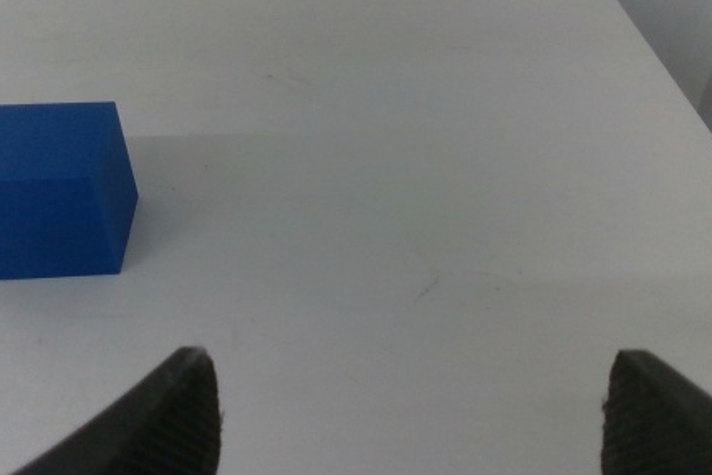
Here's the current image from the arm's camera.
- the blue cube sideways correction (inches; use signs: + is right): -5.0
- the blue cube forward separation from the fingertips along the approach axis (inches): 6.2
